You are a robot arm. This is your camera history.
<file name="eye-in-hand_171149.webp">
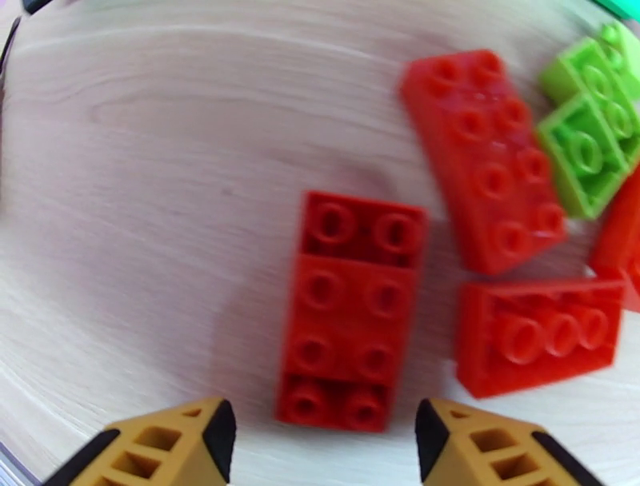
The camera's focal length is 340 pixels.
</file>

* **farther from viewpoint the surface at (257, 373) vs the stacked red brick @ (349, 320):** surface at (257, 373)
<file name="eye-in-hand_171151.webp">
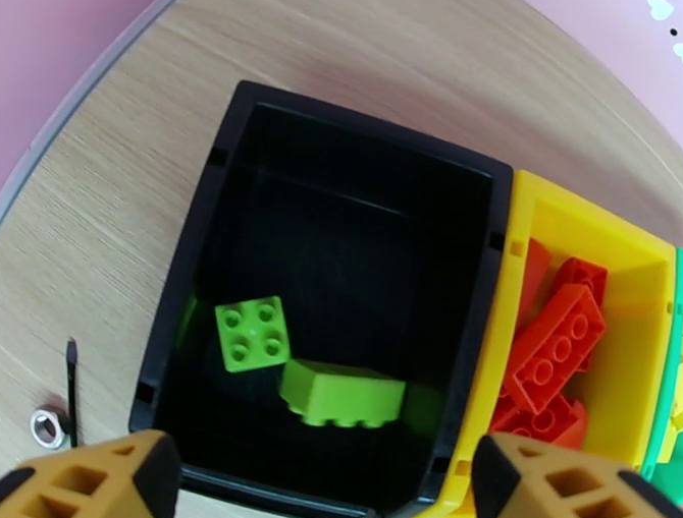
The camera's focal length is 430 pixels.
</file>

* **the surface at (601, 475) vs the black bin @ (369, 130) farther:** black bin @ (369, 130)
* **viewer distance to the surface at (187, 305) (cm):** 14.4
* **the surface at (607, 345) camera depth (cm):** 21.3
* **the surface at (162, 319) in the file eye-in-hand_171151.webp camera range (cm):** 14.0
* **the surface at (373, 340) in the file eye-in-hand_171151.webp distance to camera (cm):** 22.5
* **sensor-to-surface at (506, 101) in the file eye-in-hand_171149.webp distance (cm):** 7.8
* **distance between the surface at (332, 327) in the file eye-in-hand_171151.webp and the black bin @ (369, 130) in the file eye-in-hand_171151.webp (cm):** 10.7
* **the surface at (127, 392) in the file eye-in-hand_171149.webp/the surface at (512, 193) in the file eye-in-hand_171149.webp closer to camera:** surface at (512, 193) in the file eye-in-hand_171149.webp
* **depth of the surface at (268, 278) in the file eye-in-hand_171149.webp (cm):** 10.2
